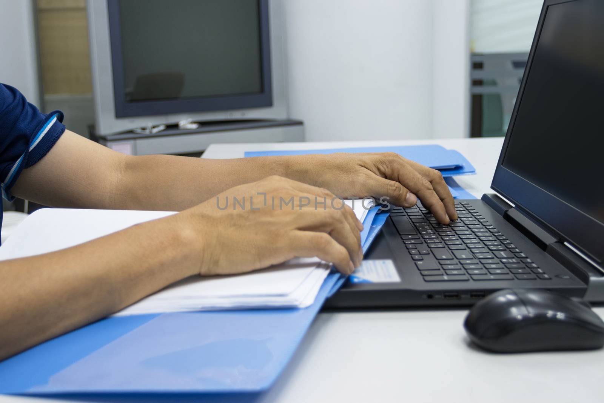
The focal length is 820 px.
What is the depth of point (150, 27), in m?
2.485
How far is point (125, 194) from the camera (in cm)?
102.0
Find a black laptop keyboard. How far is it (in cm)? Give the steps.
Location: (461, 247)
Edges: (395, 226), (549, 277)
Apparent size = √((549 - 395)² + (277 - 226)²) = 162 px
Real size ≈ 15.2 cm
Distance from the camera = focal length × real size / apparent size = 820 × 15.2 / 162 = 76.9 cm
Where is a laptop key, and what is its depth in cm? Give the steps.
Location: (446, 278)
Edges: (423, 278), (469, 278)
Apparent size = 469 - 423 = 46 px
Real size ≈ 3.8 cm
Distance from the camera = focal length × real size / apparent size = 820 × 3.8 / 46 = 67.7 cm
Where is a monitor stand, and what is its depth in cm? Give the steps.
Location: (202, 137)
Edges: (92, 139), (302, 128)
Apparent size = √((302 - 92)² + (139 - 128)²) = 210 px
Real size ≈ 65.4 cm
Distance from the camera = focal length × real size / apparent size = 820 × 65.4 / 210 = 255.4 cm
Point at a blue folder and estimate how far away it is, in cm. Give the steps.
Location: (410, 152)
Edges: (245, 152), (473, 167)
Apparent size = √((473 - 245)² + (167 - 152)²) = 228 px
Real size ≈ 33.5 cm
Distance from the camera = focal length × real size / apparent size = 820 × 33.5 / 228 = 120.5 cm
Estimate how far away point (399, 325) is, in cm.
66.3
